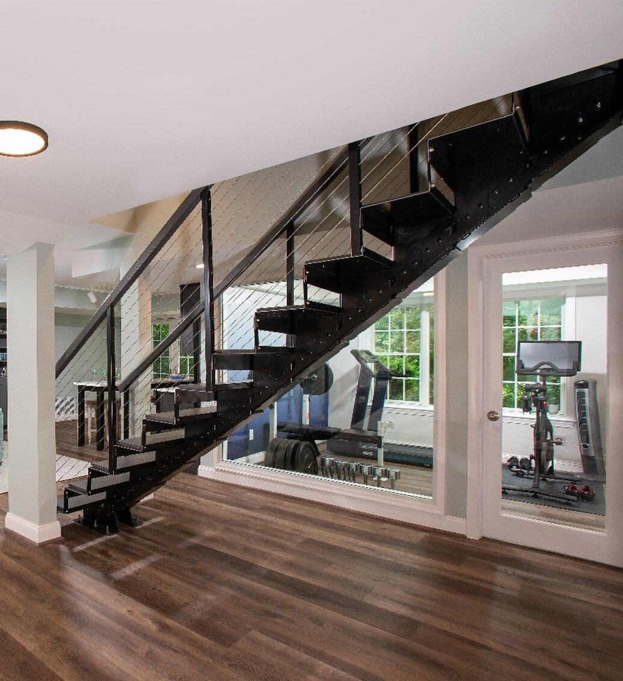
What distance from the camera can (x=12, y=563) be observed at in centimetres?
287

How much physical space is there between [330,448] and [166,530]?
1645mm

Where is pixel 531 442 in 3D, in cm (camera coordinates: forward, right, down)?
(330, 159, 74)

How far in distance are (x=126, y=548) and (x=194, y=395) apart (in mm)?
1311

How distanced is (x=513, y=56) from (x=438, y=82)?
0.80 feet

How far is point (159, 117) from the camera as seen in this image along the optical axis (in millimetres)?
1771

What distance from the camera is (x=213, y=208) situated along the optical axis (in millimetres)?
4250

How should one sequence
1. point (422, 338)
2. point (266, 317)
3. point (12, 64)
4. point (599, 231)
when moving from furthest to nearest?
point (422, 338) > point (599, 231) > point (266, 317) > point (12, 64)

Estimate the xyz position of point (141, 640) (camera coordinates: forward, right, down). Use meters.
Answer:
(2.09, -0.78, 1.37)

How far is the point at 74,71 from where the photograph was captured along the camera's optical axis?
148 cm

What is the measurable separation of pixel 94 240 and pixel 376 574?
15.1ft

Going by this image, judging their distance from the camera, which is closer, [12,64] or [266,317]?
[12,64]

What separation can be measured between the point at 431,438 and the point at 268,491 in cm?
166

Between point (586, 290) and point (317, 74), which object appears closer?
point (317, 74)

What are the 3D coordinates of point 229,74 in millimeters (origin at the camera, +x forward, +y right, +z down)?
(1505, -270, -874)

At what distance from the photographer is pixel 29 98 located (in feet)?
5.36

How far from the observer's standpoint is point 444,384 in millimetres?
3488

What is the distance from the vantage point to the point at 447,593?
2.54 metres

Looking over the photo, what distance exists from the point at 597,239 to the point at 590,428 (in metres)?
1.27

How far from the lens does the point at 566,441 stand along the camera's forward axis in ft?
10.5

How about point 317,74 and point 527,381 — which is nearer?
point 317,74

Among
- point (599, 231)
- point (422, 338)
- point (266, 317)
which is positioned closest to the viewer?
point (266, 317)

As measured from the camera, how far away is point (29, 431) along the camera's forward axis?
10.8 feet
